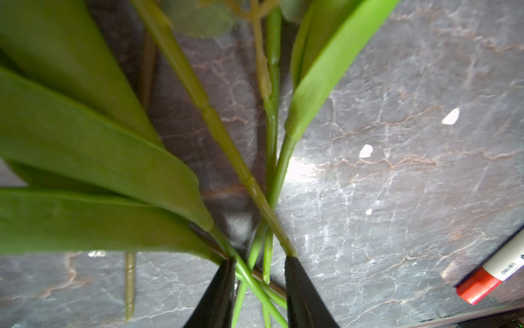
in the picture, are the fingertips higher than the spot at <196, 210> no
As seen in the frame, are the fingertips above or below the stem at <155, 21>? below
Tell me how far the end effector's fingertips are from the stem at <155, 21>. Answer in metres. about 0.103 metres
